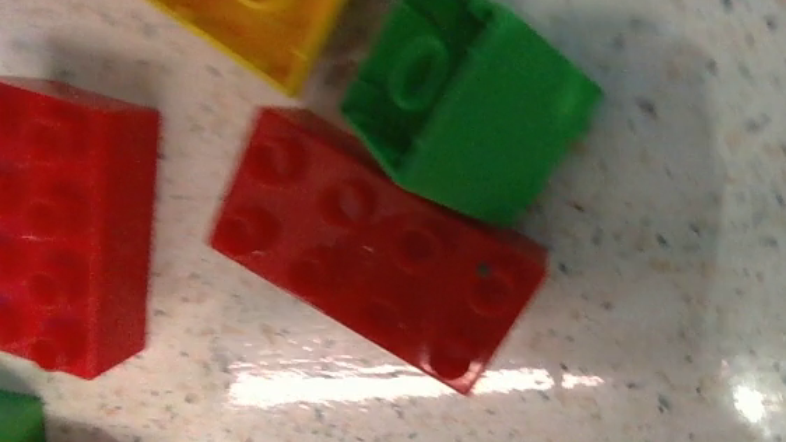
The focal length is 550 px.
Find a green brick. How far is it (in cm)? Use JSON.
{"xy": [469, 94], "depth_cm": 8.8}
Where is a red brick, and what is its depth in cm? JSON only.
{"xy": [378, 248], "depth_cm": 10.4}
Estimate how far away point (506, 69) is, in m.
0.088
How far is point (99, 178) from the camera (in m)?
0.115
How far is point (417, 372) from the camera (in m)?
0.134
